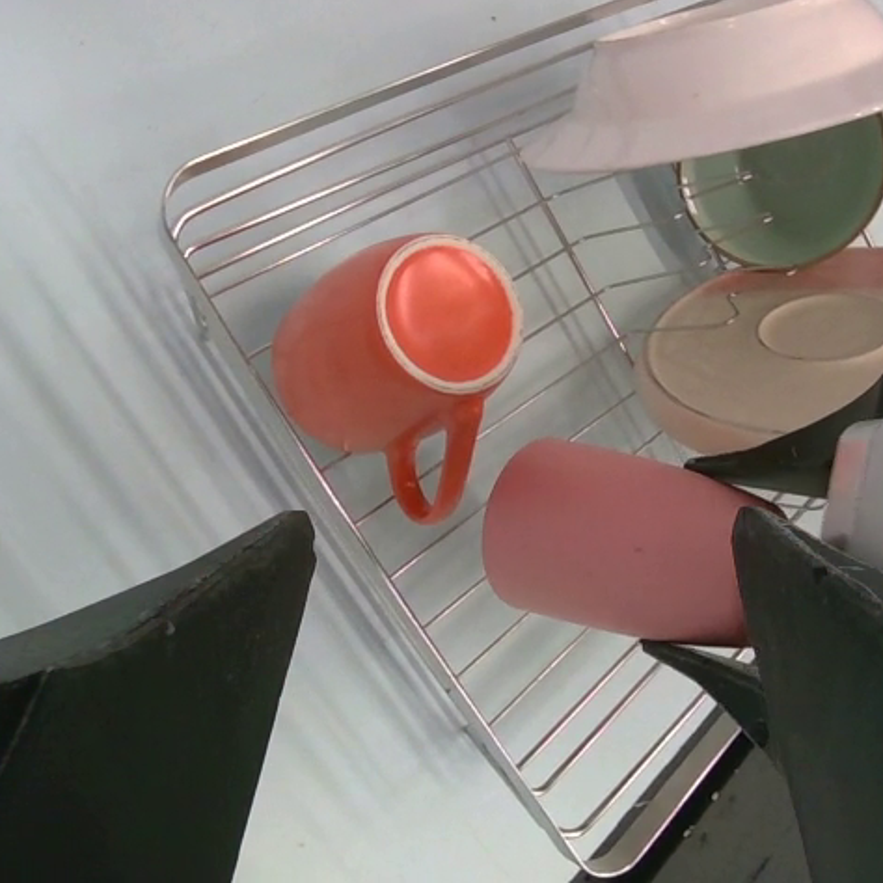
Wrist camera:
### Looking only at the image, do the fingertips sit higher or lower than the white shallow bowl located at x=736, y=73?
The fingertips are lower in the image.

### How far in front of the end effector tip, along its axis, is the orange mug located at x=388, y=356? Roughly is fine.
About 0.10 m along the axis.

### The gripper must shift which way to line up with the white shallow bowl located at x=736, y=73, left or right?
The answer is right.

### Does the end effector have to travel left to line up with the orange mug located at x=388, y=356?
yep

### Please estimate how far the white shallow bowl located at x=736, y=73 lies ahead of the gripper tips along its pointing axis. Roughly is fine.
0.22 m along the approach axis.

